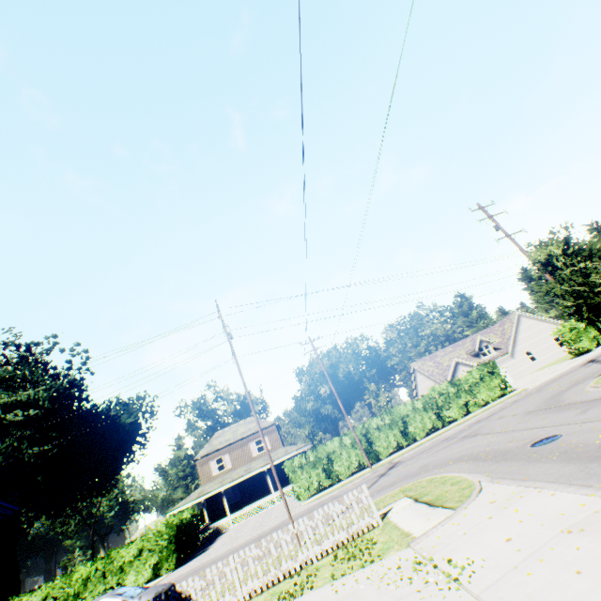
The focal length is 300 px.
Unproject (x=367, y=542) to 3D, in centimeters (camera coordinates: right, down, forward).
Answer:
(209, 751, 934)

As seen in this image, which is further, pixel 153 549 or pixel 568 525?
pixel 153 549

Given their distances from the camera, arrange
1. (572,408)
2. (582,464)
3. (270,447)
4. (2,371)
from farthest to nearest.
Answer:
(2,371) > (270,447) > (572,408) > (582,464)

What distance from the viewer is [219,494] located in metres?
34.6

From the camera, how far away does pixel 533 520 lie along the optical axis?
611 centimetres

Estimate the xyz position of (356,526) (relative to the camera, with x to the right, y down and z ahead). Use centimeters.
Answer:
(192, 776, 1033)

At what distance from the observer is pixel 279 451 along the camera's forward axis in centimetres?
3594

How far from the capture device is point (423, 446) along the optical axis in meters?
22.7

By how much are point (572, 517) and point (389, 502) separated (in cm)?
783

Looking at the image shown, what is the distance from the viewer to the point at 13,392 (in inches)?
1608

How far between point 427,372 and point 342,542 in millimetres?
35021

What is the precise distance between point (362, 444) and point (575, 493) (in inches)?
891

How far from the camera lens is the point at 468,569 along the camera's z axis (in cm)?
569

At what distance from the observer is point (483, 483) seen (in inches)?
377

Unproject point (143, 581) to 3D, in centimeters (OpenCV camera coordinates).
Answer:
(-1112, 1989, 2125)

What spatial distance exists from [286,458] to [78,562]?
272ft

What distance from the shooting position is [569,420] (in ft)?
38.4

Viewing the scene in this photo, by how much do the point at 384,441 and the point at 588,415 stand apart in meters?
17.0

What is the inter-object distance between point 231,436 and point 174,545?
15.3 metres

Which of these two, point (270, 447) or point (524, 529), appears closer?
point (524, 529)

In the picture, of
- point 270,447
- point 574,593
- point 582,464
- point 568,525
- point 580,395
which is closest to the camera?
point 574,593

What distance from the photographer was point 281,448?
3672 cm

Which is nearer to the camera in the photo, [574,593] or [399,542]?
[574,593]
